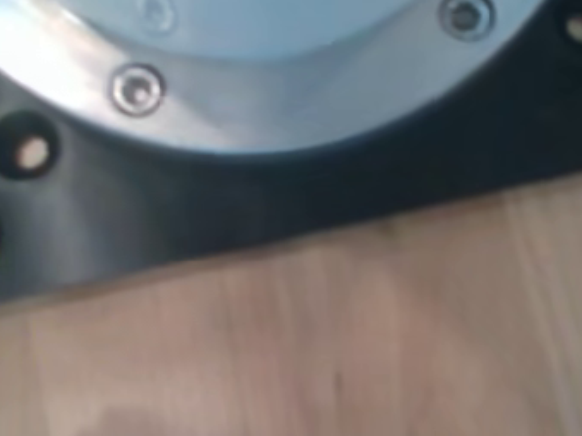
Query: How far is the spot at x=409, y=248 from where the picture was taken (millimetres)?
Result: 174 mm.
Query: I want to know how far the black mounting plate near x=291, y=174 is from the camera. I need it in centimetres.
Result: 16.2 cm.
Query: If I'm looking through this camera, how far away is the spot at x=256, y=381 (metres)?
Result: 0.173 m.
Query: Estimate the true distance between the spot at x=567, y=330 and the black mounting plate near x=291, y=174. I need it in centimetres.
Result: 5.2 cm.
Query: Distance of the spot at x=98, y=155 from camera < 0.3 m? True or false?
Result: True.
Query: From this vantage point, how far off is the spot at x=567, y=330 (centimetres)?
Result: 17.0 cm.
